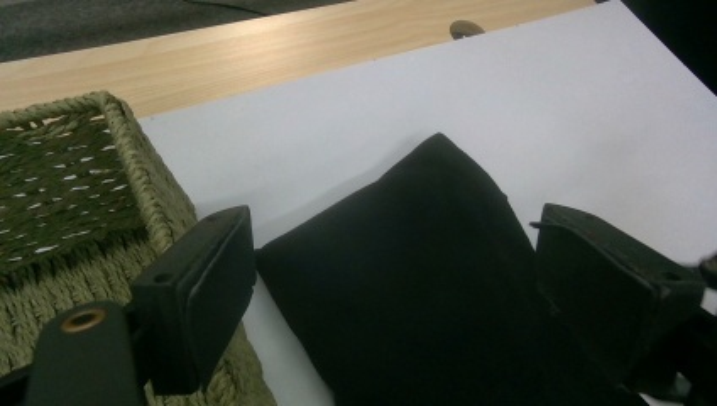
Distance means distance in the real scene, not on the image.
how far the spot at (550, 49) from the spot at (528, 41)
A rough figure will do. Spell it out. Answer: Twenty-eight millimetres
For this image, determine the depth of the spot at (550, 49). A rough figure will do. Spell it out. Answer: Four hundred eighteen millimetres
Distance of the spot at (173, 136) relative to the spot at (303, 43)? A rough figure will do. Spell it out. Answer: One hundred sixty-nine millimetres
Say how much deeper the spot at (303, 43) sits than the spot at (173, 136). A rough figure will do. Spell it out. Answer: Ninety-five millimetres
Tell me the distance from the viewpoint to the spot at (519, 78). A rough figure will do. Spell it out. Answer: Three hundred eighty-six millimetres
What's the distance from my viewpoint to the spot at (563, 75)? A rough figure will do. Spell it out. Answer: Four hundred five millimetres
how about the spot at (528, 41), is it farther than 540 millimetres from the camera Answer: Nope
